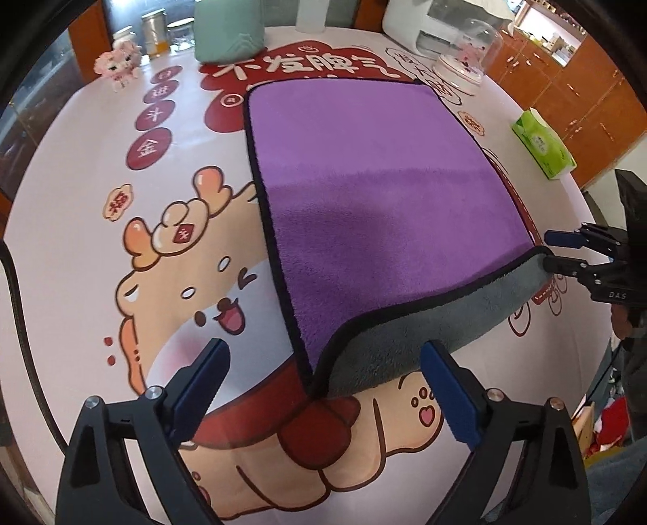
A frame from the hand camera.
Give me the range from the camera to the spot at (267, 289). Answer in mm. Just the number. 161
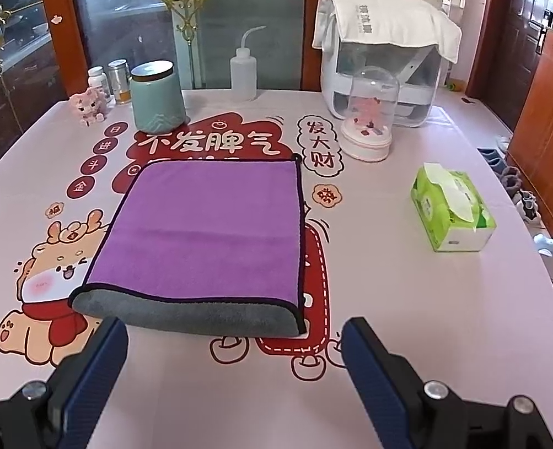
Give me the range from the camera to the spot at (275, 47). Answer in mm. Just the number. 799
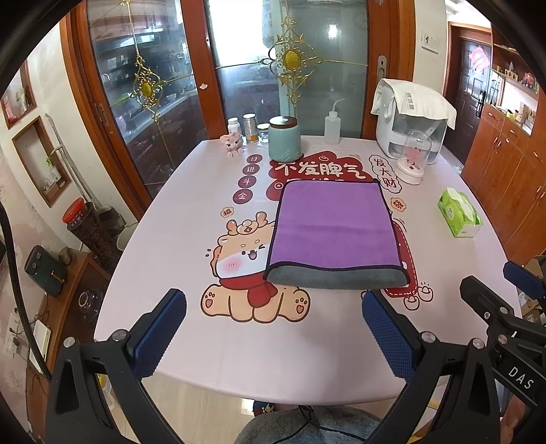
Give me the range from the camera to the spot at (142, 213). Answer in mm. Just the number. 1335
